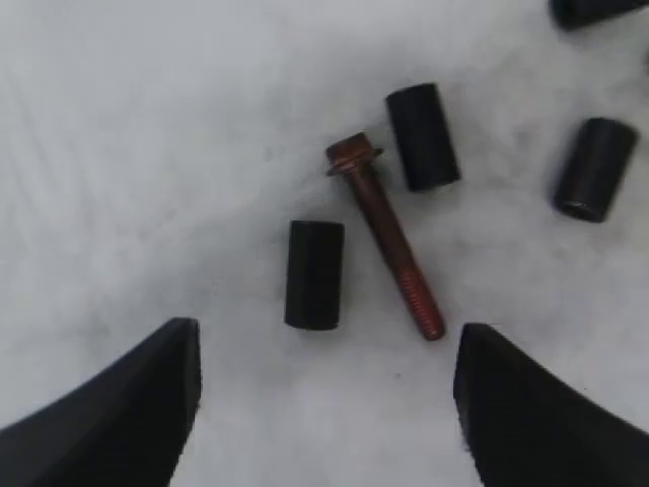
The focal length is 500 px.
How far into the scene is the end bolt at pixel (x=385, y=238), counting from the camera, in cm? Reply in plain English.
I'd say 16.9 centimetres.

What's the camera's distance to point (x=514, y=112), in cm? Reply in plain English.
Somewhere near 18.7 centimetres.

Depth check: which is nearer the camera, point (x=453, y=42) or point (x=577, y=416)? Reply in plain English.
Looks like point (x=577, y=416).

Estimate the camera's range to point (x=322, y=318). (in cm) Reply in plain English.
Depth: 16.3 centimetres.

Point (x=365, y=244) to point (x=439, y=366), how far, in cm? Reply in plain English.
roughly 5.1 centimetres

depth of point (x=37, y=27)
(in cm) Reply in plain English.
That's 16.9 centimetres.

